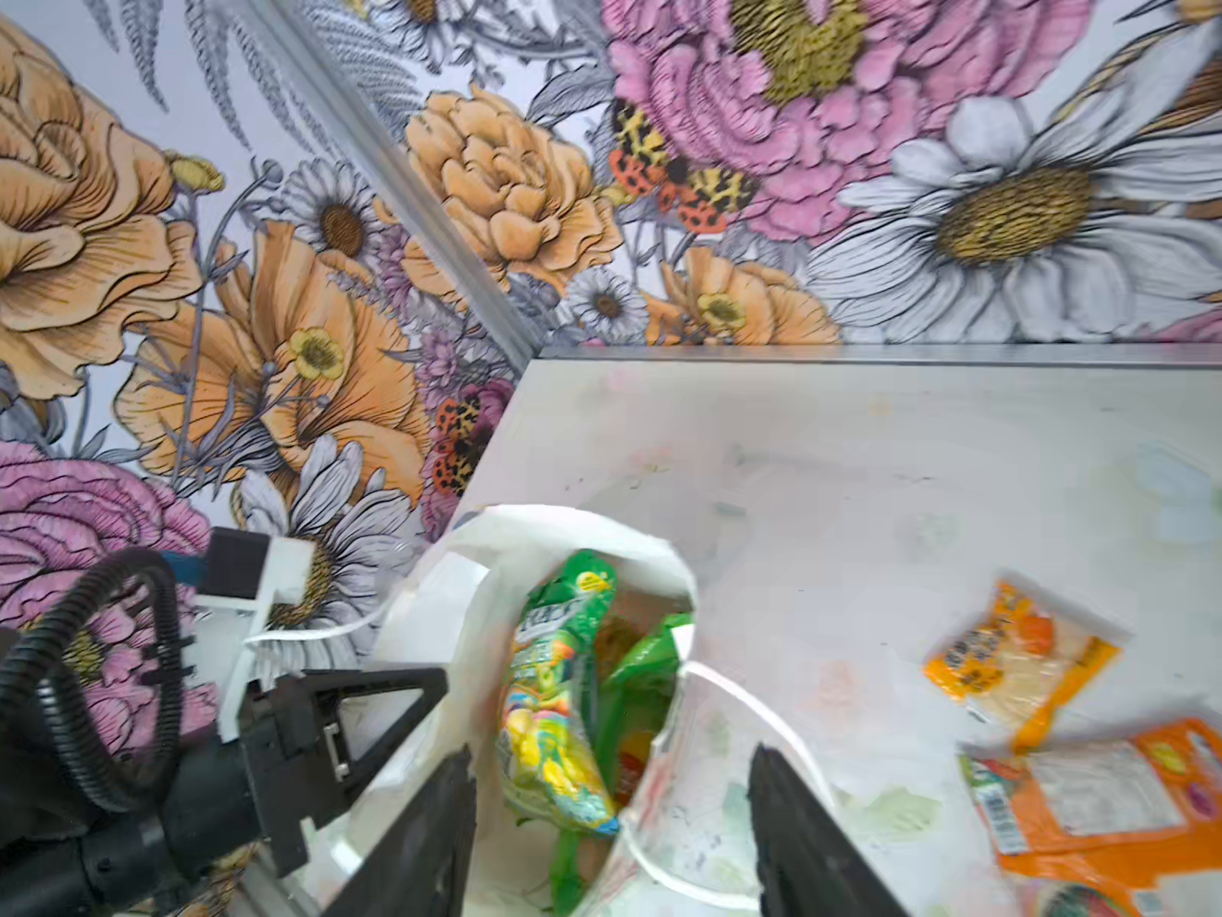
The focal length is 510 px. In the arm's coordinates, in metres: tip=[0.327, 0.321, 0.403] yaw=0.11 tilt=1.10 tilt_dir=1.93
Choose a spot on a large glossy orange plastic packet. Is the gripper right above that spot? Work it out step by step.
Large glossy orange plastic packet: pixel (1136, 826)
Where the gripper would land: (825, 825)
Offset right in the image ~ 0.179 m
Offset up in the image ~ -0.004 m
Image right, in the arm's axes = (cos(yaw), sin(yaw)) = (cos(0.11), sin(0.11)) = (0.994, 0.110)
Image up, in the arm's axes = (-sin(yaw), cos(yaw)) = (-0.110, 0.994)
Move = offset right * image right + offset up * image up = 0.179 * (0.994, 0.110) + (-0.004) * (-0.110, 0.994) = (0.178, 0.016) m
Goal = tip + move = (0.327, 0.321) + (0.178, 0.016) = (0.505, 0.337) m
Length of the move = sqrt(0.178**2 + 0.016**2) = 0.179 m
Lined up (within 0.02 m)? 0.179 >= 0.02, so no
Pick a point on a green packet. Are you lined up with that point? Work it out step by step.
Green packet: pixel (550, 769)
Where the gripper would land: (825, 825)
Offset right in the image ~ -0.122 m
Offset up in the image ~ 0.025 m
Image right, in the arm's axes = (cos(yaw), sin(yaw)) = (cos(0.11), sin(0.11)) = (0.994, 0.110)
Image up, in the arm's axes = (-sin(yaw), cos(yaw)) = (-0.110, 0.994)
Move = offset right * image right + offset up * image up = -0.122 * (0.994, 0.110) + 0.025 * (-0.110, 0.994) = (-0.124, 0.011) m
Goal = tip + move = (0.327, 0.321) + (-0.124, 0.011) = (0.203, 0.332) m
Length of the move = sqrt((-0.124)**2 + 0.011**2) = 0.124 m
Lined up (within 0.02 m)? 0.124 >= 0.02, so no
